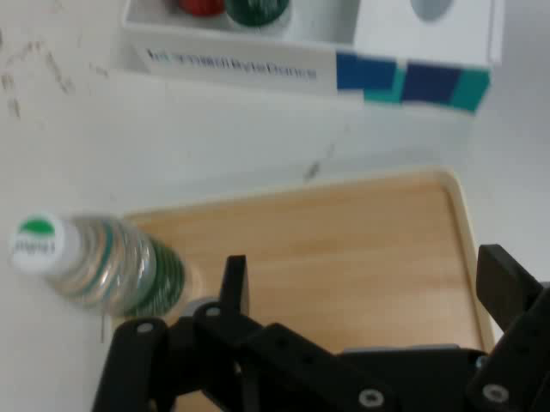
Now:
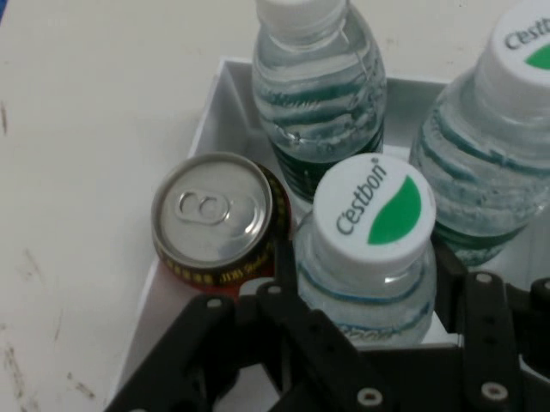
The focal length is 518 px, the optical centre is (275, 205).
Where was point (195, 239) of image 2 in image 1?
out of view
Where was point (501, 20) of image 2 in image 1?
out of view
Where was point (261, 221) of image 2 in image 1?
out of view
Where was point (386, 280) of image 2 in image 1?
out of view
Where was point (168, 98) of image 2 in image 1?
out of view
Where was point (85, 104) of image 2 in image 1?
out of view
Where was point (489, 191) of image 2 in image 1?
out of view
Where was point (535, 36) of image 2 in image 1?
out of view
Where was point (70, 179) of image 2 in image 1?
out of view
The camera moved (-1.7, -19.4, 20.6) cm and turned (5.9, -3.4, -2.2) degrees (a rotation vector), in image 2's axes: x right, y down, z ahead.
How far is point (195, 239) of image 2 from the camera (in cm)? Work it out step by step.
In image 1: out of view, so can't triangulate
Estimated depth ≈ 22.1 cm
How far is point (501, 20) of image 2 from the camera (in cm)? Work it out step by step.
In image 1: out of view, so can't triangulate
Estimated depth ≈ 14.6 cm
